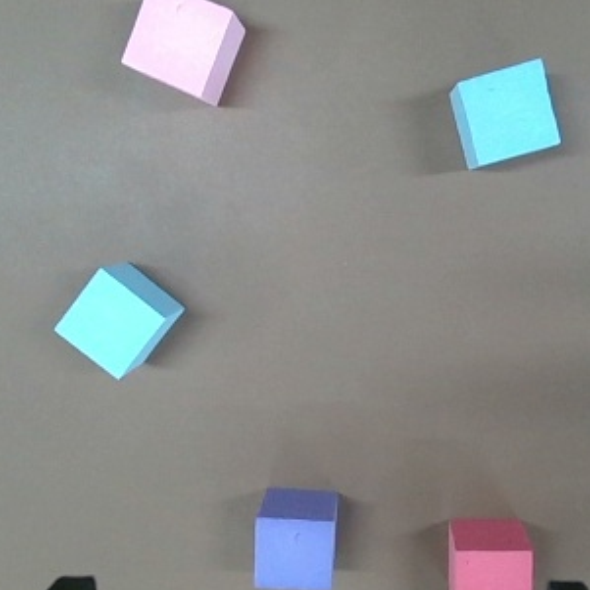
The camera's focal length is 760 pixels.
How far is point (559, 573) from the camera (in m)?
0.651
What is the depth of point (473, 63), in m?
0.579
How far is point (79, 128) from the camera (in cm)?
59.1
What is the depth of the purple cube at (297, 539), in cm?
58.2
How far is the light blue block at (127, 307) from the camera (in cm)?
57.0
